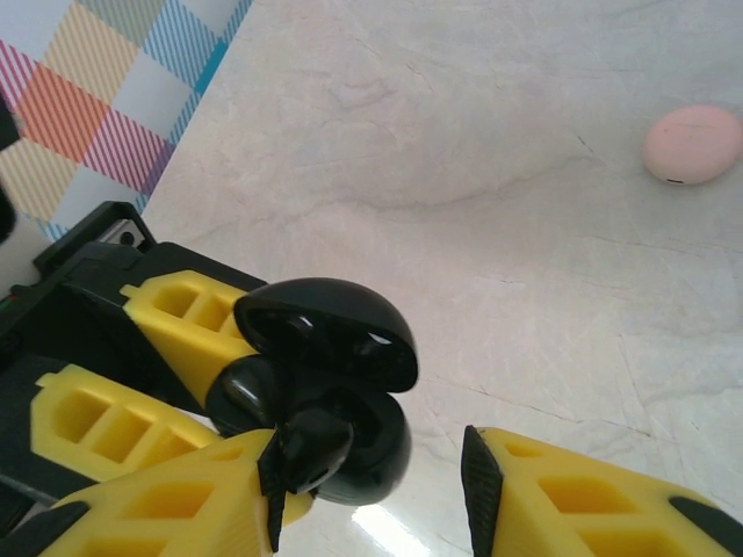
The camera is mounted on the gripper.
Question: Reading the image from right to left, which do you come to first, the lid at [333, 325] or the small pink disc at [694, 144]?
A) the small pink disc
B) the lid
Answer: A

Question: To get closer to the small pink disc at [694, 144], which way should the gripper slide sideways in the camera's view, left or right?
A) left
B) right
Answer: B

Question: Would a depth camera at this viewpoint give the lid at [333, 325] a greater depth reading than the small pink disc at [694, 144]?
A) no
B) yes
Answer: A

